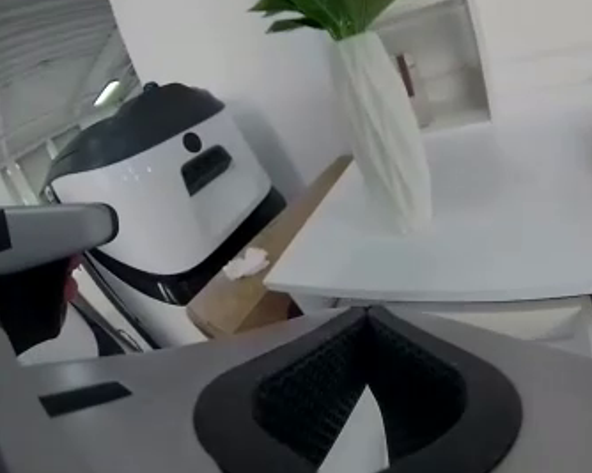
Quick one: depth of the spot at <217, 232>?
A. 71cm B. 140cm
A. 71cm
What's the camera depth reading for the spot at <451, 199>?
A. 28cm B. 15cm C. 5cm D. 8cm
A. 28cm
Give me the depth of the spot at <422, 236>.
A. 38cm B. 26cm
B. 26cm
Estimate how far from the lens the spot at <238, 241> is.
A. 48cm B. 77cm C. 30cm D. 19cm
B. 77cm
The spot at <360, 7> and the spot at <451, 174>: which one is nearer to the camera?
A. the spot at <360, 7> B. the spot at <451, 174>
A. the spot at <360, 7>
For this image, determine the depth of the spot at <491, 48>.
A. 41cm B. 21cm
A. 41cm
I need the actual distance from the spot at <422, 236> to the spot at <451, 174>, not the on-screen one.
A. 13cm B. 6cm
A. 13cm
Find the real distance, not the image one, between the spot at <360, 7> and the spot at <491, 48>.
A. 110cm B. 54cm
B. 54cm
